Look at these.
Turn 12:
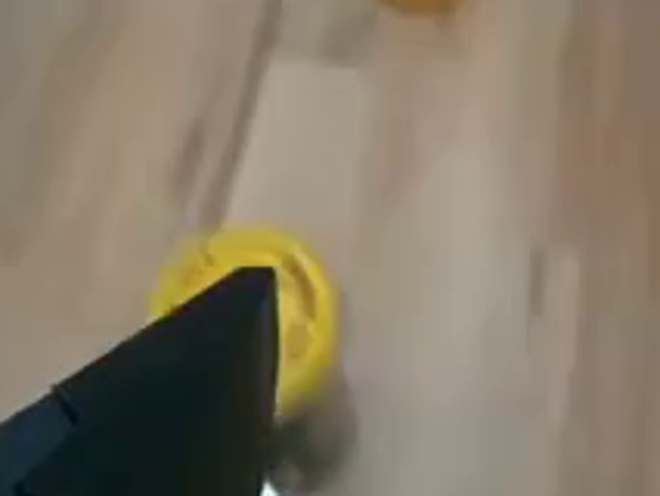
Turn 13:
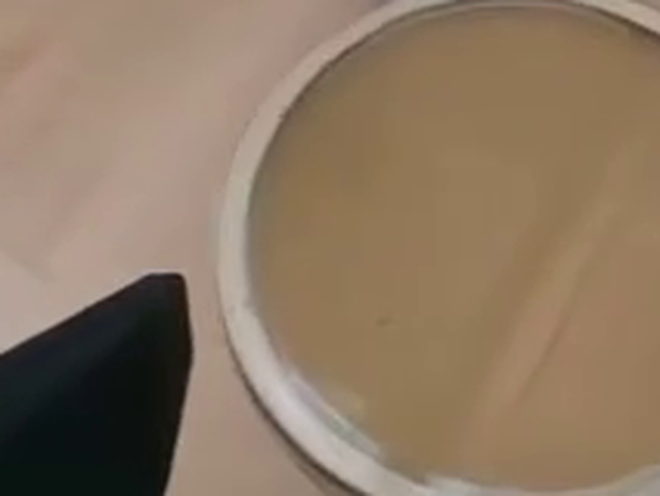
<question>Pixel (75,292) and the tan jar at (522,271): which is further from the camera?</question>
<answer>pixel (75,292)</answer>
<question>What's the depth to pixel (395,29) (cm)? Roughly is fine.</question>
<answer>10</answer>
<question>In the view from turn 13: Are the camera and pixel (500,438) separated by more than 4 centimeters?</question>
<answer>yes</answer>
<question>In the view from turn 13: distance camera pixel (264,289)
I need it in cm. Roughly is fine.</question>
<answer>9</answer>
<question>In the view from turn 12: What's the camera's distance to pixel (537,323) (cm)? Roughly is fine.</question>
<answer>36</answer>
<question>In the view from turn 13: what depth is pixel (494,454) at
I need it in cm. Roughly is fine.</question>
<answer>8</answer>
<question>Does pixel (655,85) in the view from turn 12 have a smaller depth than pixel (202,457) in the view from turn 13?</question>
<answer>no</answer>
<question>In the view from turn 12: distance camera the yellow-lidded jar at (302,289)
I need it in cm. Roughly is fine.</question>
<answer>26</answer>
